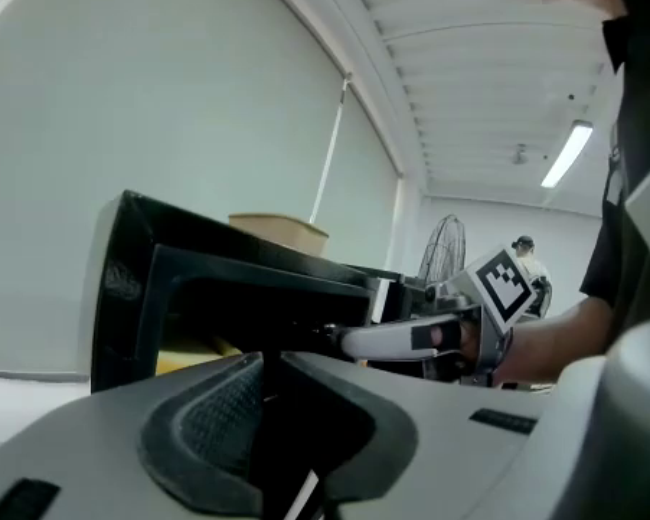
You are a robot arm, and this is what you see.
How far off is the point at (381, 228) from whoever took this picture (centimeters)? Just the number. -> 251.5
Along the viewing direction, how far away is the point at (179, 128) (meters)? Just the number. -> 0.572
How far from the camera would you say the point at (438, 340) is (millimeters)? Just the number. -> 172
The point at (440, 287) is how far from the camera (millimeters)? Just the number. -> 232
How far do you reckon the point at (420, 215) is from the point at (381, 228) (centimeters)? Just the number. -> 150.8
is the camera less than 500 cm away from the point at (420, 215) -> yes
